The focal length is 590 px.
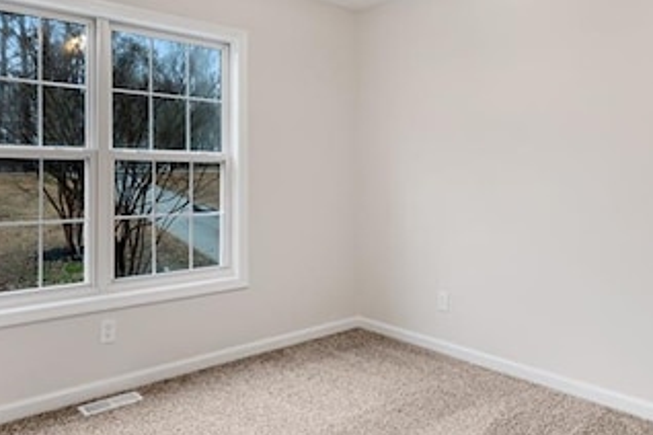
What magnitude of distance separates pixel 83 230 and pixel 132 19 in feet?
3.76

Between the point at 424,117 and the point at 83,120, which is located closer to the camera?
the point at 83,120

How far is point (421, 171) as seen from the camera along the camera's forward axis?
375 cm

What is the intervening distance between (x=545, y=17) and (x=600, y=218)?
109 centimetres

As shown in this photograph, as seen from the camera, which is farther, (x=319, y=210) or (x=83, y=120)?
(x=319, y=210)

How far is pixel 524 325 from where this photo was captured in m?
3.25

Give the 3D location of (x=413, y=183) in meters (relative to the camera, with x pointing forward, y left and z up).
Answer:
(3.82, -0.58, 0.23)

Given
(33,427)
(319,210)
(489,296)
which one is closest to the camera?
(33,427)

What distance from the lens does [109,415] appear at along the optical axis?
2899mm

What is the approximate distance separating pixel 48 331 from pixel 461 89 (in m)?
2.57

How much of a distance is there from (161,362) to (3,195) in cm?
119

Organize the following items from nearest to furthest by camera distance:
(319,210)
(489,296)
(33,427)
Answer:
1. (33,427)
2. (489,296)
3. (319,210)

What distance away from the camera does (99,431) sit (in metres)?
2.73

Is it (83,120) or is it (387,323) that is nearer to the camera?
(83,120)

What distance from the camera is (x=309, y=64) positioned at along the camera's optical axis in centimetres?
390

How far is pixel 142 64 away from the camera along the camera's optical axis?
328 cm

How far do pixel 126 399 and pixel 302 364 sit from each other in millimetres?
992

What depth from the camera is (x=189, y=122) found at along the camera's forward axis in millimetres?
3519

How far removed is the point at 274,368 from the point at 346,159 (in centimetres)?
152

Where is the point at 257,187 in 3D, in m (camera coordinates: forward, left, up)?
(3.72, 0.42, 0.20)

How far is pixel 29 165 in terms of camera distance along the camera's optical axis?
294 cm

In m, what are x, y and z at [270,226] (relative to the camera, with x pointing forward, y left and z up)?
(3.80, 0.35, -0.04)

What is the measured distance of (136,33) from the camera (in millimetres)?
3228
